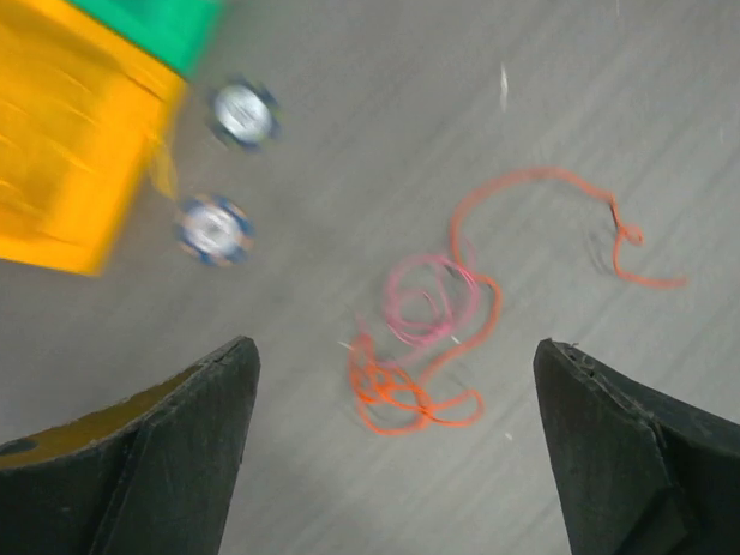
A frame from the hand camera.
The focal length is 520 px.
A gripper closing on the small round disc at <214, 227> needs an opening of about 4 centimetres.
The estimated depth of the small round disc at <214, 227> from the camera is 31 centimetres.
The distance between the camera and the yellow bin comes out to 29 centimetres.
